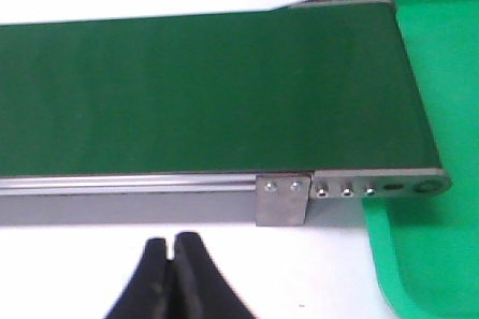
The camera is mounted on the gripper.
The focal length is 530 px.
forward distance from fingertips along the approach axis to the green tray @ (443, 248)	20.9 centimeters
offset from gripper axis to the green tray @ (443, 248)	right by 17.8 centimeters and down by 12.7 centimeters
